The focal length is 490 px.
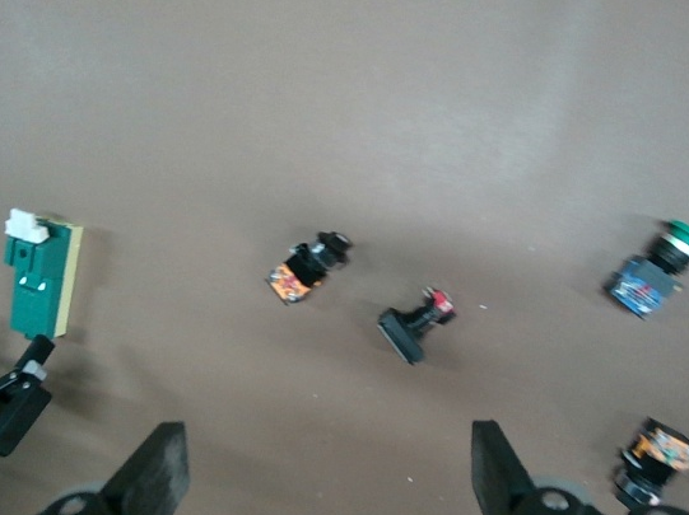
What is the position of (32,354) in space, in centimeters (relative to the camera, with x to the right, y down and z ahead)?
(-30.1, 9.4, 48.1)

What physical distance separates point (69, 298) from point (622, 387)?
54.7cm

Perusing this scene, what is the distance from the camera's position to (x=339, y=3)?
1.416ft

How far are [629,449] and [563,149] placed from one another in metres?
0.269

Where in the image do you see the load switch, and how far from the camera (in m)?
(38, 282), 0.496 m

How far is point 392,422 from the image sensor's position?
18.41 inches

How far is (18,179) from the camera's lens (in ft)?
1.711

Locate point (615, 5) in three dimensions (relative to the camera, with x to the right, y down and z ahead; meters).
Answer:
(0.218, -0.203, 0.386)

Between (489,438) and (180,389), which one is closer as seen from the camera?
(489,438)

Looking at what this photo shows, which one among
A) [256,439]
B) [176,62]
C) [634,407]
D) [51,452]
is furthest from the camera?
[51,452]

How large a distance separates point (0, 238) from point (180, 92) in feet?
0.853

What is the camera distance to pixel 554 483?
1.450 ft

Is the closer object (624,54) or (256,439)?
(624,54)

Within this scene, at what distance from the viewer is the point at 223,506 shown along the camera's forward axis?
1.699 feet

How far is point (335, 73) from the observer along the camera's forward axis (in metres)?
0.440

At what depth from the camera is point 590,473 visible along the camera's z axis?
17.09 inches

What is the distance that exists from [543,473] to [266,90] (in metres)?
0.434

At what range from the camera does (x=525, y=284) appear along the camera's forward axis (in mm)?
427
